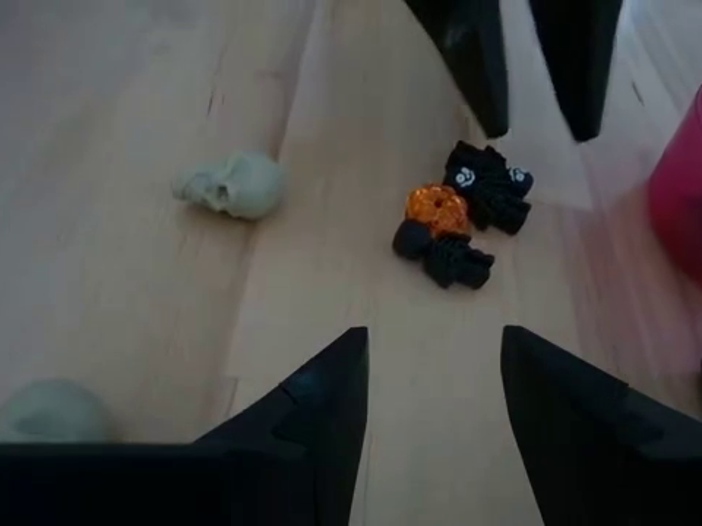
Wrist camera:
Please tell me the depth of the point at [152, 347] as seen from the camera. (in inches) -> 5.4 in.
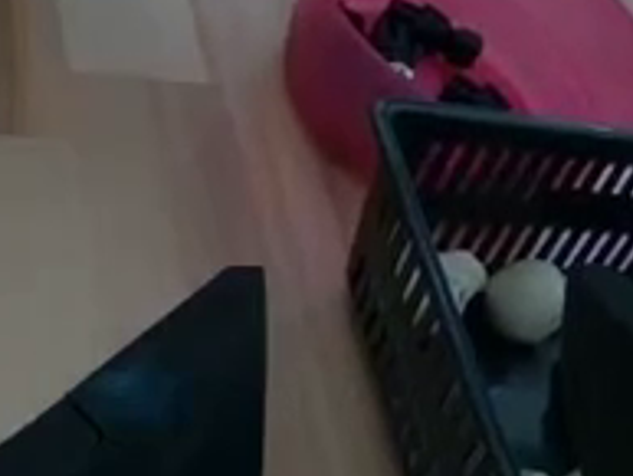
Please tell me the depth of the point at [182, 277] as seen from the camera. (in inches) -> 10.4 in.
